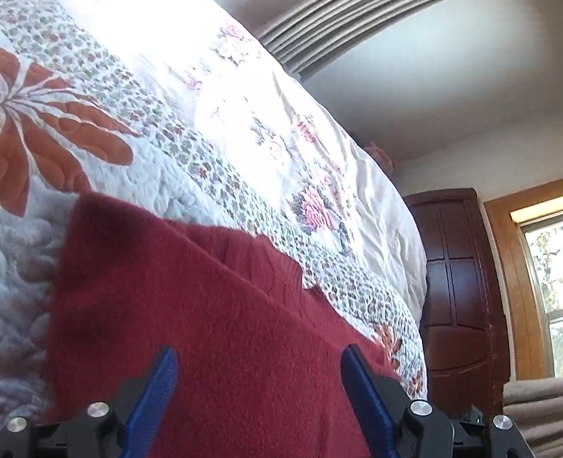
Input: Which has the lower depth value, the spot at 140,184 or the spot at 188,356?
Output: the spot at 188,356
Input: is the camera less than 200 millimetres away from the spot at 80,288
Return a boolean.
Output: True
Input: What's nearer the camera in this picture, the spot at 480,71 or the spot at 234,296?
Output: The spot at 234,296 is nearer the lens.
Input: Assess if the spot at 416,154 is at a larger distance from the camera than the spot at 418,105. Return a boolean.
Output: True
Input: How far is it from the spot at 140,184 over to the spot at 418,105?
Output: ~1894 millimetres
